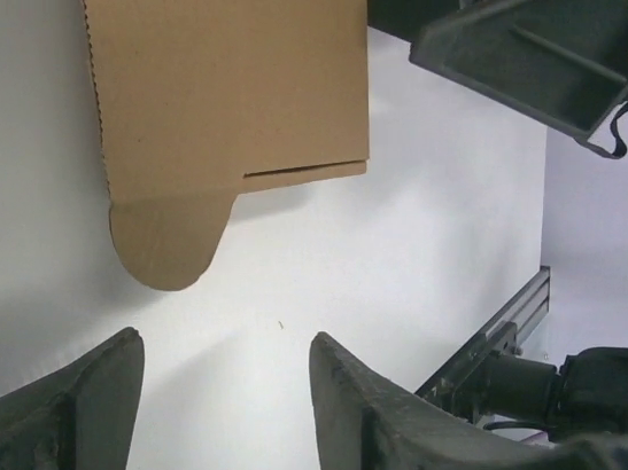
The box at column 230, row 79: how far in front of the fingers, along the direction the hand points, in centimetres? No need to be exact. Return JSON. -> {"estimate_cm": 7}
